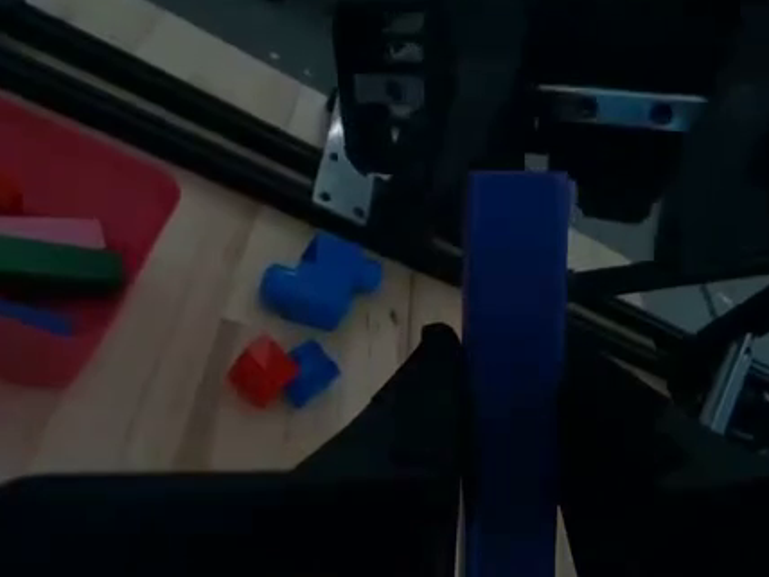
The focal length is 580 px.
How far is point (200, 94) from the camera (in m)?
0.47
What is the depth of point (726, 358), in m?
0.61
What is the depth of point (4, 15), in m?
0.40
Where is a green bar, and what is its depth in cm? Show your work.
Location: (11, 263)
Opposite edges: (39, 292), (46, 242)
Size in the image = sqrt((46 - 39)^2 + (292 - 242)^2) = 50 px
True size: about 2.7 cm
Depth = focal length * true size / size in the image = 580 * 2.7 / 50 = 31.3 cm
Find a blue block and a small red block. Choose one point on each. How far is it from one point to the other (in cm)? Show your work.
Blue block: pixel (311, 290), depth: about 40.0 cm
Small red block: pixel (263, 371), depth: about 34.4 cm
Difference in the image plane: about 4.7 cm
Depth difference = 40.0 - 34.4 = 5.6 cm
Straight-line distance = sqrt(difference in the image plane^2 + depth difference^2) = sqrt(4.7^2 + 5.6^2) = 7.3 cm
